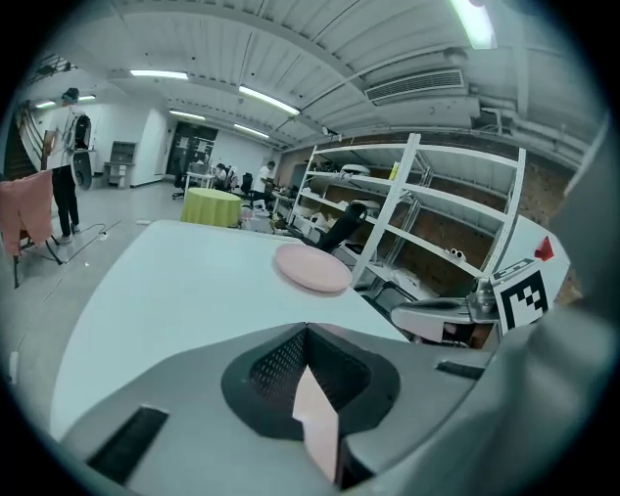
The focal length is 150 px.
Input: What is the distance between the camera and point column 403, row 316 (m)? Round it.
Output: 0.16 m
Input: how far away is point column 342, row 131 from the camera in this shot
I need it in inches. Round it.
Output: 112 in
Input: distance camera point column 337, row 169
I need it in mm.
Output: 2113 mm
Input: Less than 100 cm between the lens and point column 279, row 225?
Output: no
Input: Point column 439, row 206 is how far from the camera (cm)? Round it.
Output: 122 cm
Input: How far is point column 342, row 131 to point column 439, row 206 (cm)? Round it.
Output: 285 cm
